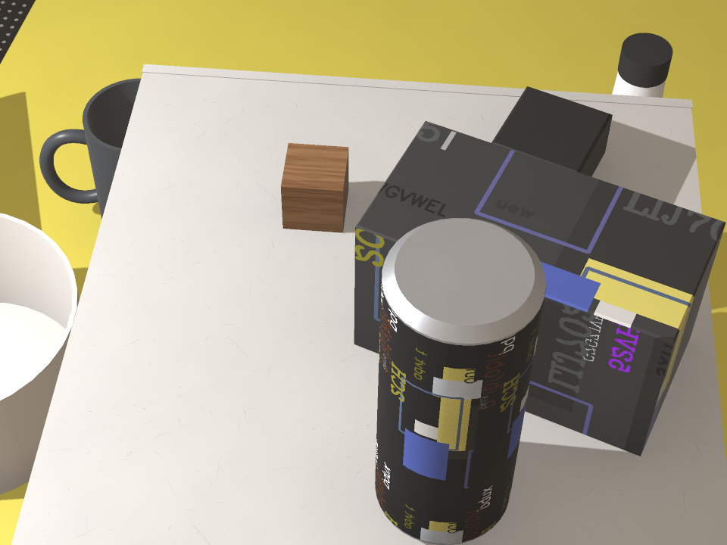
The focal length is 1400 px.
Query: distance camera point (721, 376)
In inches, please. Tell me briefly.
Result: Looks like 37.7 inches.
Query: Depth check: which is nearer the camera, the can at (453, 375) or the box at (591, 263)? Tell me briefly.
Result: Should be the can.
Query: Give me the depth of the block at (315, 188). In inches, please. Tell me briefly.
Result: About 24.3 inches.
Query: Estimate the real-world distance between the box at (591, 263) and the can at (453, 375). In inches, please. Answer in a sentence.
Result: The distance is about 4.1 inches.
